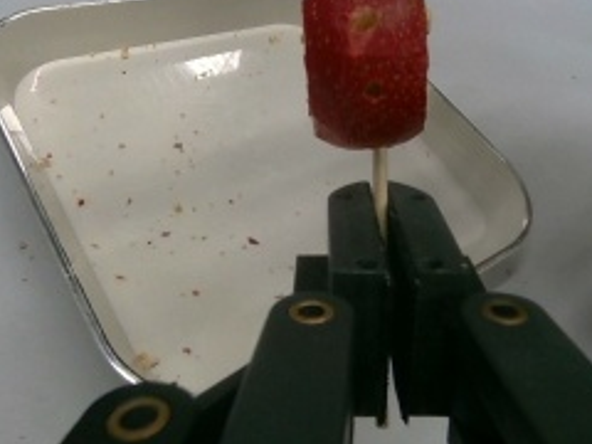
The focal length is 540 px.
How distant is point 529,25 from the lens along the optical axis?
12.11 inches

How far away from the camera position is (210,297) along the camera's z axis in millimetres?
153

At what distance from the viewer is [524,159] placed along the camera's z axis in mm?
230

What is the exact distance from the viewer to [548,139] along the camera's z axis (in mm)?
244

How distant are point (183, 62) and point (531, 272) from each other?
15.3 centimetres

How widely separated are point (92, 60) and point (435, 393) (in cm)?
17.4

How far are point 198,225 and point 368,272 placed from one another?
97mm

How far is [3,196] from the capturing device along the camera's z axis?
159 millimetres

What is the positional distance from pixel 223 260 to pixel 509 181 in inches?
4.24

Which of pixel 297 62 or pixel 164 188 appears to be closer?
pixel 164 188

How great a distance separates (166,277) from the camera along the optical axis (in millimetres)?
153

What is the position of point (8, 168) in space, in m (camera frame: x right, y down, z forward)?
(-0.087, -0.016, 0.165)

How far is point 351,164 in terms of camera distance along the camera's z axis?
0.647ft

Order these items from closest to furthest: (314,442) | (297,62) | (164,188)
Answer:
(314,442) → (164,188) → (297,62)

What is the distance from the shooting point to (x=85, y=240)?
0.506 ft

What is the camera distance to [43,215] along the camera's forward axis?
0.137m

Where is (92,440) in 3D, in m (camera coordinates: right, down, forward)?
(-0.020, 0.022, 0.056)

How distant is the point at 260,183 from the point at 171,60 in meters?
0.066

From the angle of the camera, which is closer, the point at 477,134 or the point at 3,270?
the point at 3,270

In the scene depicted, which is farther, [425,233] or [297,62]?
[297,62]

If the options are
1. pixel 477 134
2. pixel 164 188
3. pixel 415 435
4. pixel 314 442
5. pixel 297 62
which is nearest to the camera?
pixel 314 442

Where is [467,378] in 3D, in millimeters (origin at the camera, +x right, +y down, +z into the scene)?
(22, 20, 70)

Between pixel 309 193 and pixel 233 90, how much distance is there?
0.178 feet
